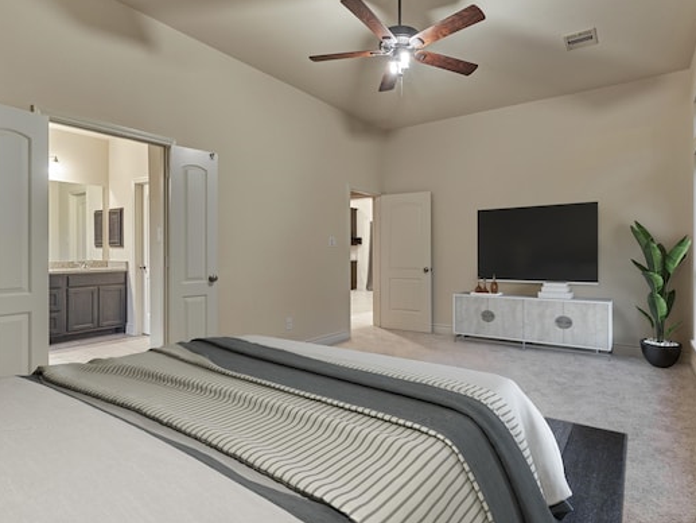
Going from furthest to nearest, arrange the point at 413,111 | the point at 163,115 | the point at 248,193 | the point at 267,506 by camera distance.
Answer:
1. the point at 413,111
2. the point at 248,193
3. the point at 163,115
4. the point at 267,506

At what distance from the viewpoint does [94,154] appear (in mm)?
5914

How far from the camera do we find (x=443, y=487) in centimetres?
90

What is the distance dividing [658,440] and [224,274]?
3.36m

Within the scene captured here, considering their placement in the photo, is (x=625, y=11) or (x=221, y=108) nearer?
(x=625, y=11)

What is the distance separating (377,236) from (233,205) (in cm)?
253

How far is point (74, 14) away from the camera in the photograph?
9.50ft

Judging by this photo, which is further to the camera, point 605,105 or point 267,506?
point 605,105

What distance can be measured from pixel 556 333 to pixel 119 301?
5225mm

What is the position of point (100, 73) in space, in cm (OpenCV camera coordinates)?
(-168, -129, 302)

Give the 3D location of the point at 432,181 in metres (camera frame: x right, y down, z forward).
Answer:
(1.14, -1.07, 5.55)

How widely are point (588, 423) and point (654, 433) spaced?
13.6 inches

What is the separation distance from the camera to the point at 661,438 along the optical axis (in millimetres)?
2295

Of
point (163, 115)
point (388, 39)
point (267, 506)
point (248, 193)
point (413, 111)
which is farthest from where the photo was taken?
point (413, 111)

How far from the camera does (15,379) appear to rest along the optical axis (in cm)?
164

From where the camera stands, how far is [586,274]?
14.0 ft

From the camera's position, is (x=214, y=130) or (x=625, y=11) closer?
(x=625, y=11)

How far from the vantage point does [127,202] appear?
581 cm

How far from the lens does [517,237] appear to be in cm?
473

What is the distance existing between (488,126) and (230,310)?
12.0 feet

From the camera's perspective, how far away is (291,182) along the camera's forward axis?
4.48 m

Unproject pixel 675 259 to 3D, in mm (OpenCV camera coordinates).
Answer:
(2919, -19, 3566)

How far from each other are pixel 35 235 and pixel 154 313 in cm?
239
